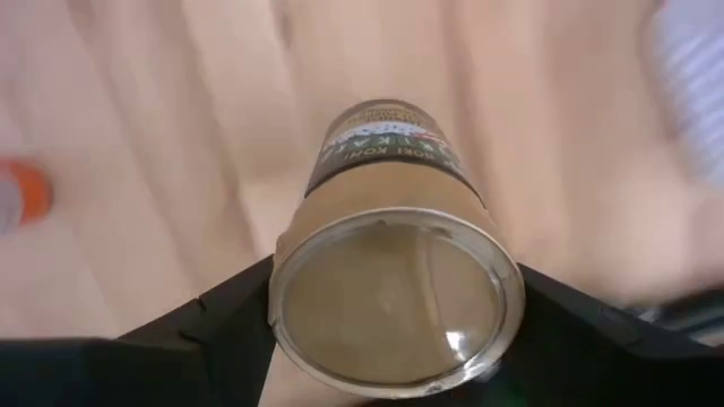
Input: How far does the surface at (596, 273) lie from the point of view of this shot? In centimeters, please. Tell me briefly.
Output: Seen from the camera, the surface at (596, 273) lies at a depth of 24.9 cm.
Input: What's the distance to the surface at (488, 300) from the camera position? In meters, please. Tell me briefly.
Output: The distance between the lens and the surface at (488, 300) is 0.080 m.
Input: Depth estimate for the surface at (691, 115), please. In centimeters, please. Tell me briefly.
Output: Looking through the camera, the surface at (691, 115) is about 22.9 cm away.
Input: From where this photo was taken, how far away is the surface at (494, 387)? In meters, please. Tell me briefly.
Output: The surface at (494, 387) has a depth from the camera of 0.232 m.
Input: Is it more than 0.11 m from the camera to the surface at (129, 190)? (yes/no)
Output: Yes.
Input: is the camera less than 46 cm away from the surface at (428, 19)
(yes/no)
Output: Yes.
